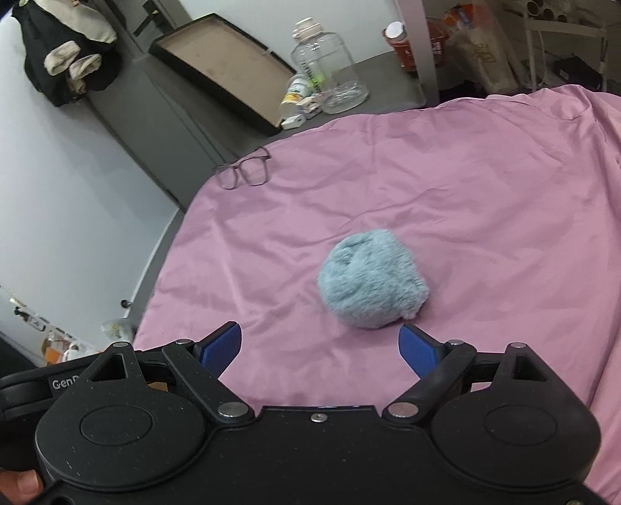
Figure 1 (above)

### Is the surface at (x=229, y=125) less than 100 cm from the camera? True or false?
true

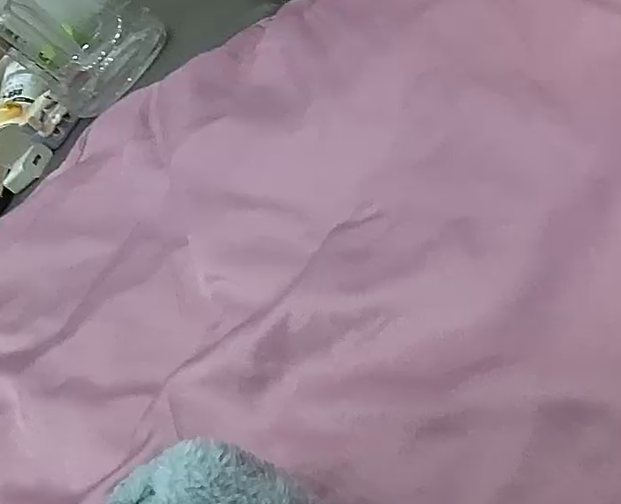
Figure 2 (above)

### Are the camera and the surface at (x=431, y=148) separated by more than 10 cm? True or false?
true

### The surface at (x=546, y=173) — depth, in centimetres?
about 20 cm

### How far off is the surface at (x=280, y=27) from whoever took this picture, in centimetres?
about 34 cm

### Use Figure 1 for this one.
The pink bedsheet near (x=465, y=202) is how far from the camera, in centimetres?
about 27 cm

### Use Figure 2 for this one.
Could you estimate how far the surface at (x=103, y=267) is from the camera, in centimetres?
about 33 cm

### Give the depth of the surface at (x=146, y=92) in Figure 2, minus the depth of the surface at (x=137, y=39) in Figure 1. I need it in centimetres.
-33 cm

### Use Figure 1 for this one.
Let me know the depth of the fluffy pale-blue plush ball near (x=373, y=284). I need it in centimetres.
about 21 cm

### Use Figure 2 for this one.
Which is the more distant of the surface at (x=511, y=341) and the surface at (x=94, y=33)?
the surface at (x=94, y=33)

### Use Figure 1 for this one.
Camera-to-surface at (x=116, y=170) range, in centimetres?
about 118 cm

